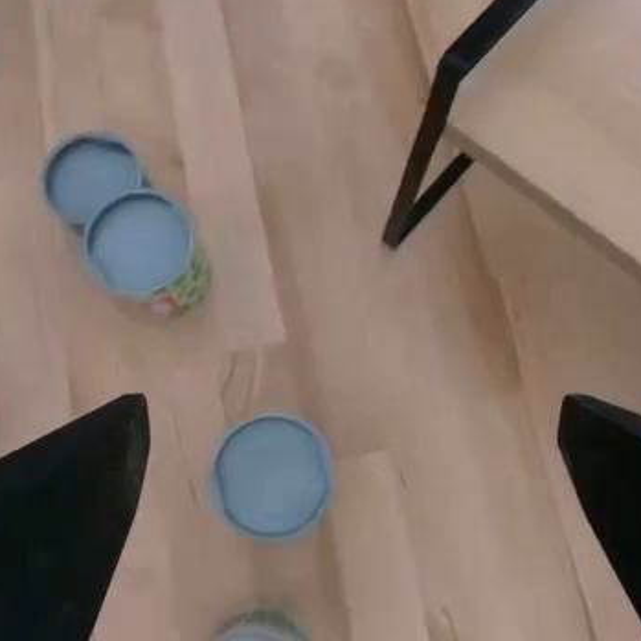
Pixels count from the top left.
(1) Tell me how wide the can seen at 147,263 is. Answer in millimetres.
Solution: around 60 mm
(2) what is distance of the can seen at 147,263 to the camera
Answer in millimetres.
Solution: around 343 mm
